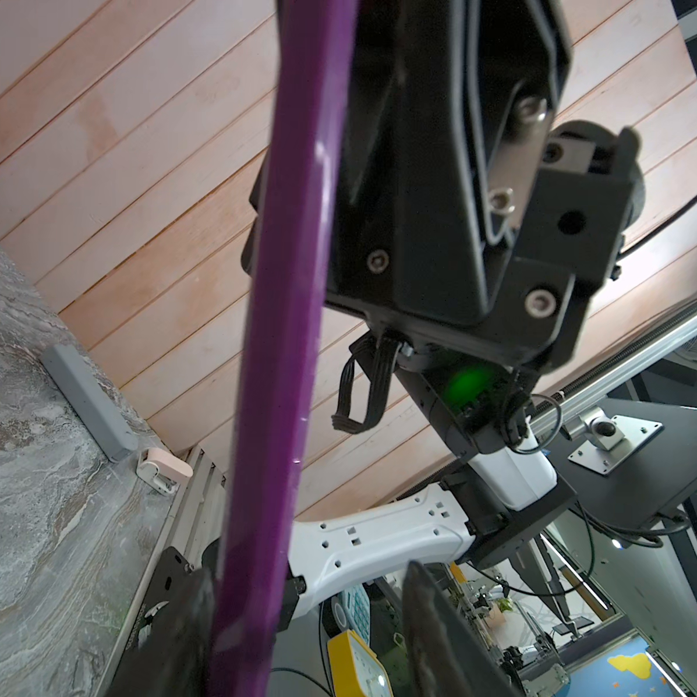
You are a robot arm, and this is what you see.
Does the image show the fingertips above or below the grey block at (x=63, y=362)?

Below.

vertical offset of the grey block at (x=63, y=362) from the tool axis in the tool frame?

Down: 11.2 cm.

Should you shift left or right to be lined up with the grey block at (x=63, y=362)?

left

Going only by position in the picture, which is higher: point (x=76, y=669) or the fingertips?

The fingertips.

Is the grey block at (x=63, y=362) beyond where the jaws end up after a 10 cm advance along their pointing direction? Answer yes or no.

Yes.

